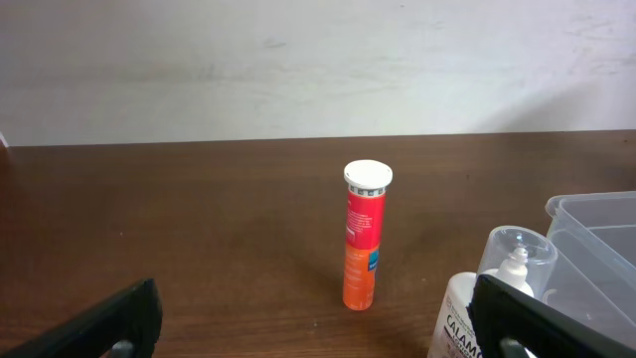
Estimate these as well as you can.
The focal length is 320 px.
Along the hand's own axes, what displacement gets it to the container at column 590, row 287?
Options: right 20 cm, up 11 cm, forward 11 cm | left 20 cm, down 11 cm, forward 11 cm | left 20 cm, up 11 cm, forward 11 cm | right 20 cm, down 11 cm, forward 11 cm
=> right 20 cm, down 11 cm, forward 11 cm
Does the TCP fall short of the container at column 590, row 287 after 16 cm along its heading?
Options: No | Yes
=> No
